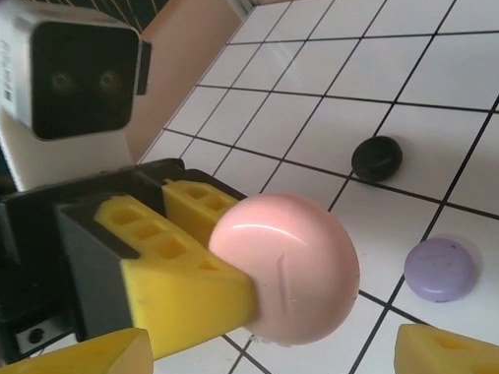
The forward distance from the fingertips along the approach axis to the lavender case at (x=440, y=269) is 6 in.
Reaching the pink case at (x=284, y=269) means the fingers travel 0 in to the right, 0 in up and 1 in forward.
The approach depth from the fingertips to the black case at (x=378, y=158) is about 11 in.
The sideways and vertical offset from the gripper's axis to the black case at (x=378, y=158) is 4 in to the right and 2 in down.
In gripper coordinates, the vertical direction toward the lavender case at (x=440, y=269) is down.
